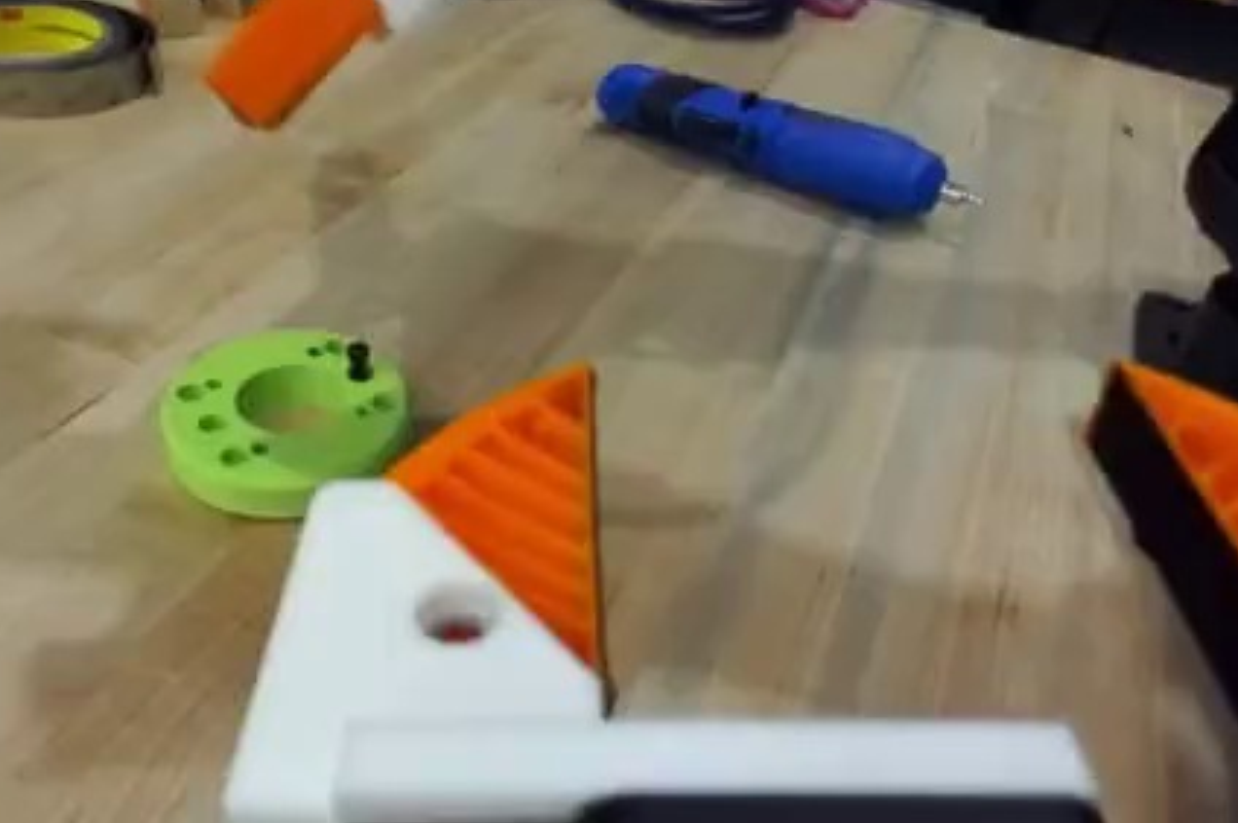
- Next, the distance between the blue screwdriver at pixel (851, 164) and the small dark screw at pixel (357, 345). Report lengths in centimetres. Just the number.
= 30
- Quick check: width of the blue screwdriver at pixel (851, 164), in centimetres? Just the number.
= 4
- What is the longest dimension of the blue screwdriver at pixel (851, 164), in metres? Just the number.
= 0.23
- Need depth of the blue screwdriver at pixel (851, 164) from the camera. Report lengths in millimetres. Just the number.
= 575
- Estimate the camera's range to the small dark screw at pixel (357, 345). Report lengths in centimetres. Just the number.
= 40
